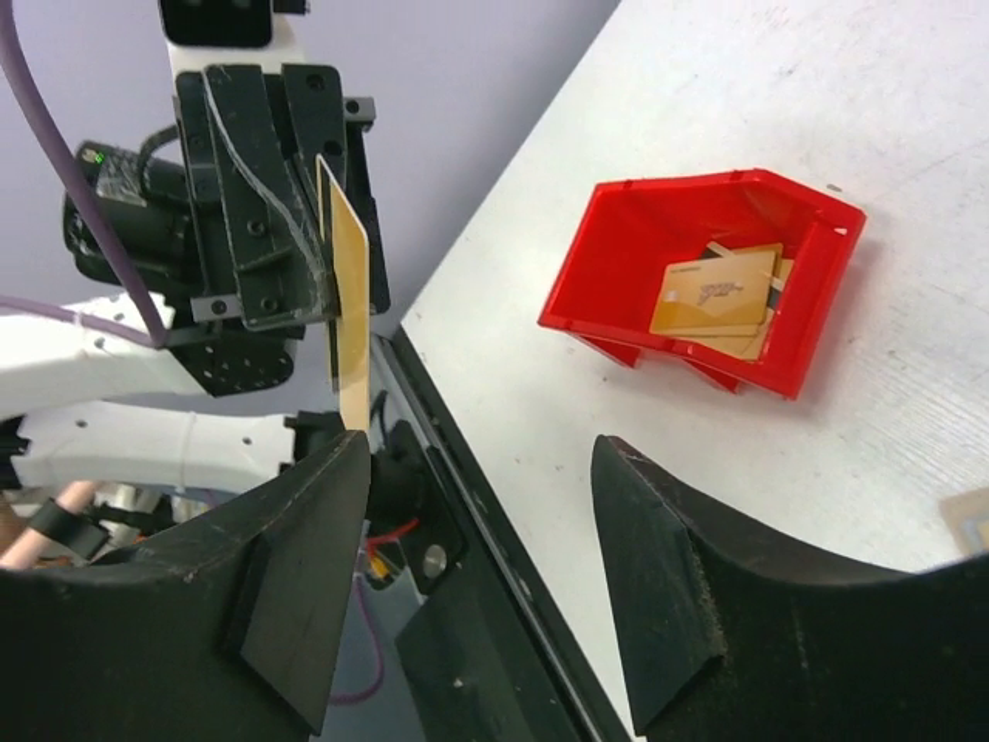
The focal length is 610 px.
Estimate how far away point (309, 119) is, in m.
0.23
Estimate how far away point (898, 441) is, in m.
0.32
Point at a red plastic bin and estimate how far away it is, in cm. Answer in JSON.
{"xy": [640, 224], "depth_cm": 46.4}
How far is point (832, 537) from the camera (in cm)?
32.8
